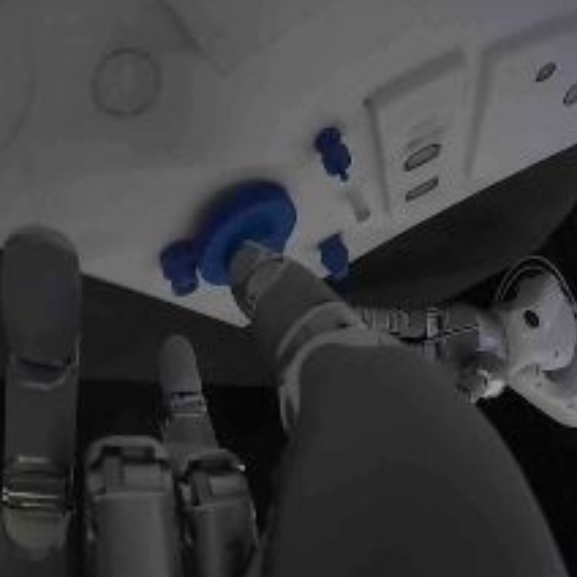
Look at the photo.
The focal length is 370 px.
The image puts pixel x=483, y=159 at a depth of twenty-five centimetres.
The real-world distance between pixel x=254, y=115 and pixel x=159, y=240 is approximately eight centimetres.
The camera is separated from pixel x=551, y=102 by twenty-one centimetres.
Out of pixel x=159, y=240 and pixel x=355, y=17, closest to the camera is pixel x=355, y=17.
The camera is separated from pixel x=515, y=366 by thirty-five centimetres.
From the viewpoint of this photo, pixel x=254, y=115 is sixteen centimetres away.
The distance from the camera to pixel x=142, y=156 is fifteen centimetres.
